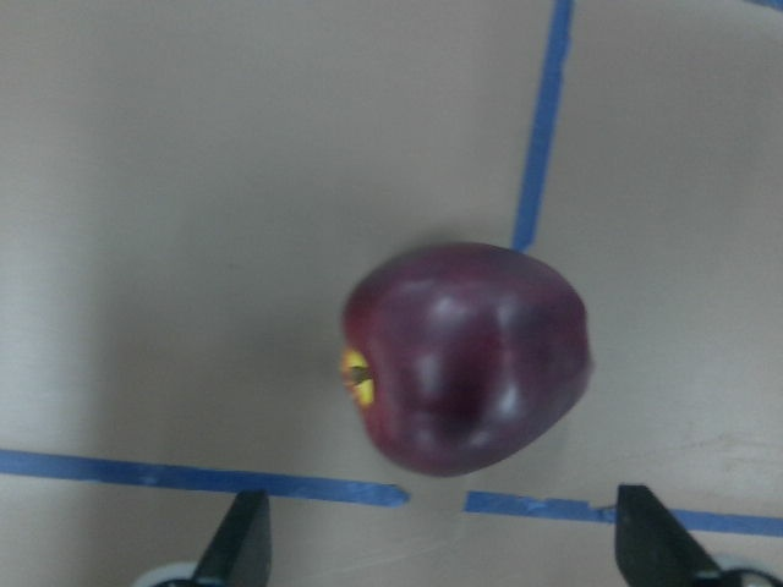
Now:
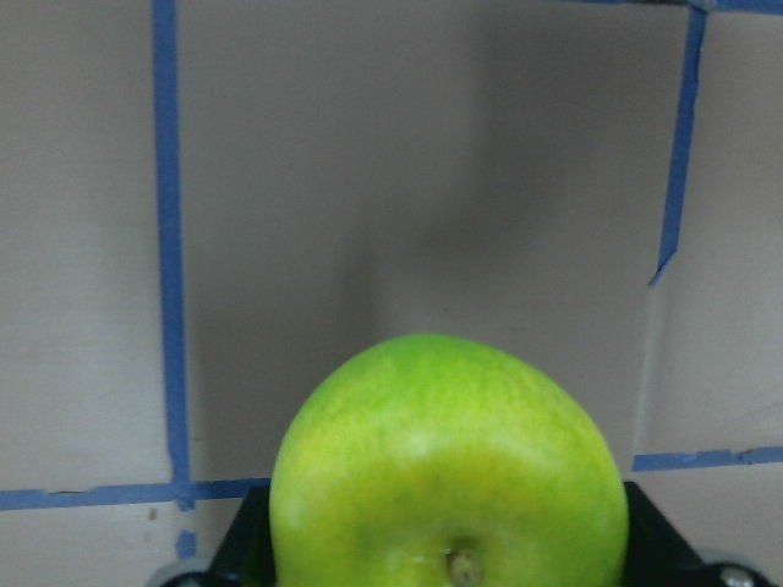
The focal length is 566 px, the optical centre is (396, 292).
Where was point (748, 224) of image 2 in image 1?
out of view
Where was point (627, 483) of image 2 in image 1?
on the gripper
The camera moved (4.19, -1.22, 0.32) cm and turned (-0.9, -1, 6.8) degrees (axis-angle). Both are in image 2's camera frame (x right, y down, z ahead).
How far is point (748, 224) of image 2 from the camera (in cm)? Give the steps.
In image 1: out of view, so can't triangulate
Depth ≈ 28.2 cm
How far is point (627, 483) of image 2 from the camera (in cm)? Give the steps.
In image 1: it moves with the camera, so can't triangulate
Depth ≈ 14.4 cm
